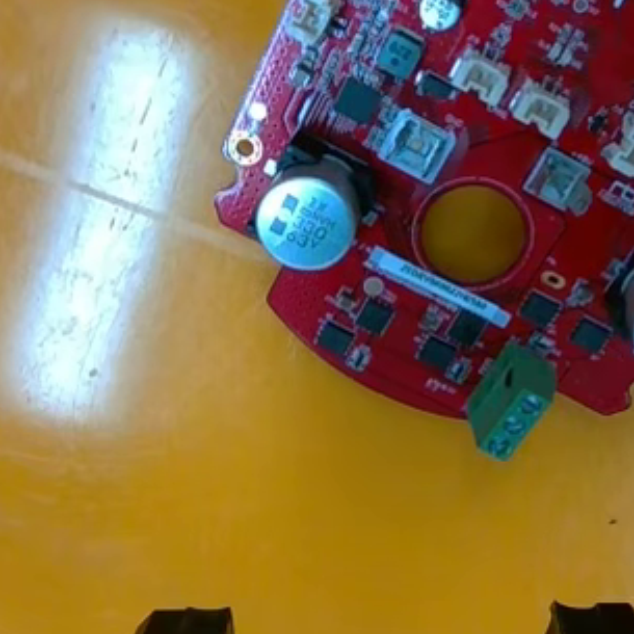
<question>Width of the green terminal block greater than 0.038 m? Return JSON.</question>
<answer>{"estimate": false}</answer>
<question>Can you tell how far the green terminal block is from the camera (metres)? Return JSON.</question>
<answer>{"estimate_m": 0.141}</answer>
